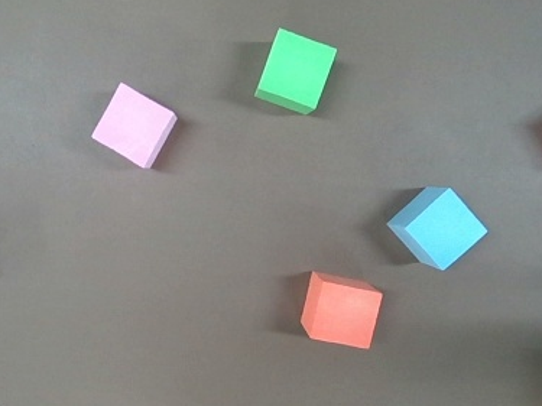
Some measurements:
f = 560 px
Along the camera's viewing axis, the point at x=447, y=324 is 650 mm out.
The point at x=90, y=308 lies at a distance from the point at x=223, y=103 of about 272 mm.
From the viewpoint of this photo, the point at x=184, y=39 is 604 mm away.
